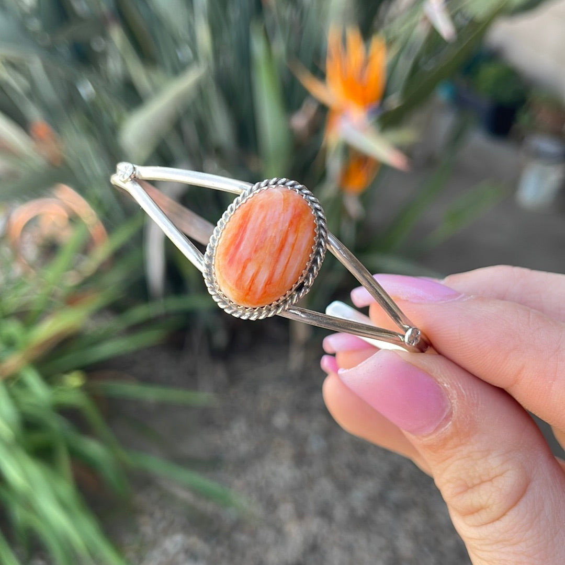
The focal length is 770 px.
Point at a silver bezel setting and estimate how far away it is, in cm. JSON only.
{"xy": [303, 277], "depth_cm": 12.3}
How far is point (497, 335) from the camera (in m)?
0.127
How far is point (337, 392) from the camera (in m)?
0.157
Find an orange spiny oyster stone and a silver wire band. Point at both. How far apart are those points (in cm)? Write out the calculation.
Orange spiny oyster stone: pixel (264, 248), depth ≈ 11.9 cm
Silver wire band: pixel (334, 246), depth ≈ 12.2 cm
Offset in the image plane ≈ 1.1 cm
Depth offset = 12.2 - 11.9 = 0.3 cm
Distance = √(offset in the image plane² + depth offset²) = √(1.1² + 0.3²) = 1.1 cm
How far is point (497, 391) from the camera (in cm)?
13.3
